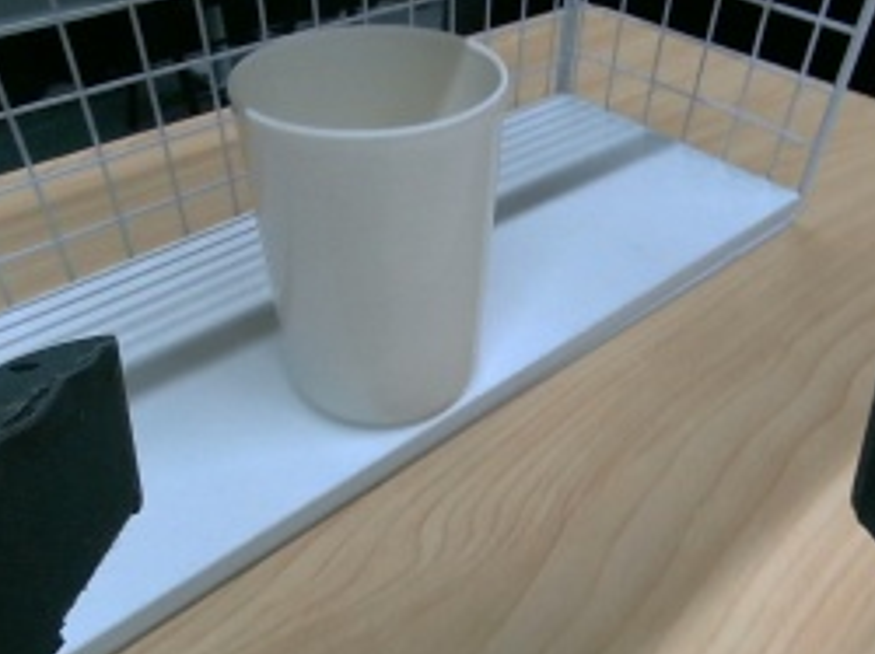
Question: What's the camera depth reading for the cup at [365, 103] in inches? Roughly is fine. Don't use digits.
Answer: nine inches

Question: I'm curious how long the cup at [365, 103] is. [inches] Roughly is fine. Don't use digits.
Answer: five inches

Question: Quick check: the cup at [365, 103] wider than 5 inches? Return a boolean.
Answer: false

